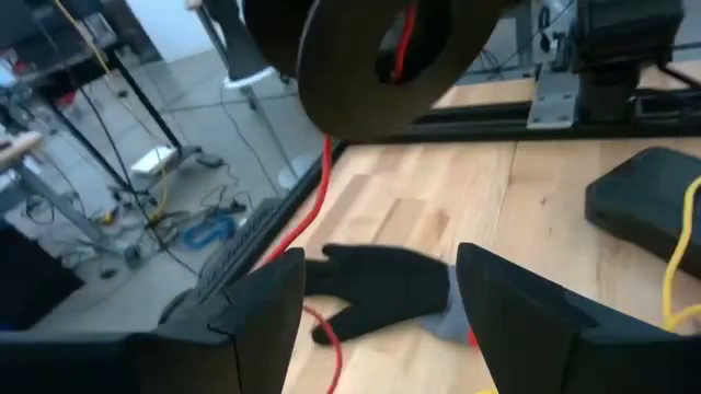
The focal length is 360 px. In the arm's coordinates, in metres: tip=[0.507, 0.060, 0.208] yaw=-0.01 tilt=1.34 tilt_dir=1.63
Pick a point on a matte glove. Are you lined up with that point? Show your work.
Matte glove: pixel (388, 279)
Going straight down, the gripper lands at: (386, 262)
Offset right in the image ≈ -0.033 m
Offset up in the image ≈ 0.163 m, ignoring height (the point only appears below the landing spot because of the viewpoint)
Image right, in the arm's axes = (cos(yaw), sin(yaw)) = (cos(-0.01), sin(-0.01)) = (1.000, -0.010)
Image up, in the arm's axes = (-sin(yaw), cos(yaw)) = (0.010, 1.000)
Move = offset right × image right + offset up × image up = -0.033 × (1.000, -0.010) + 0.163 × (0.010, 1.000) = (-0.031, 0.163) m
Goal = tip + move = (0.507, 0.060) + (-0.031, 0.163) = (0.476, 0.223) m
Length of the move = √((-0.031)² + 0.163²) = 0.166 m
Lined up (within 0.02 m)? 0.166 ≥ 0.02, so no
